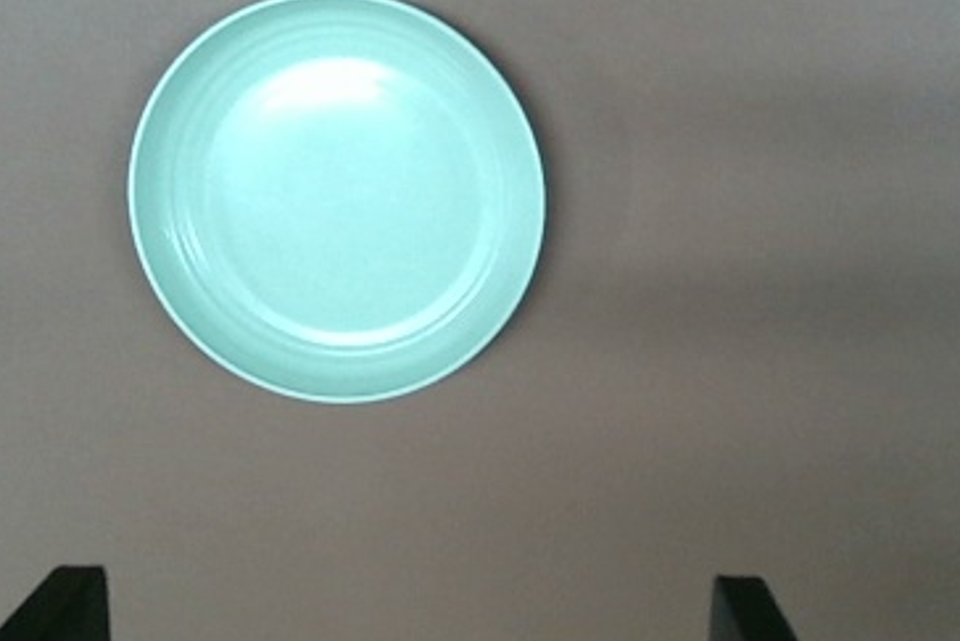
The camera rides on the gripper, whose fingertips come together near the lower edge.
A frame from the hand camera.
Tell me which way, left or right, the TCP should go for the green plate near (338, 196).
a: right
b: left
b: left
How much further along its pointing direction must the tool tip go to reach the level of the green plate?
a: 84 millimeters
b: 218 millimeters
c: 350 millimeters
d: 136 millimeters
c: 350 millimeters
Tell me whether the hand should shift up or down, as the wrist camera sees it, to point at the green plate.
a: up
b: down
a: up
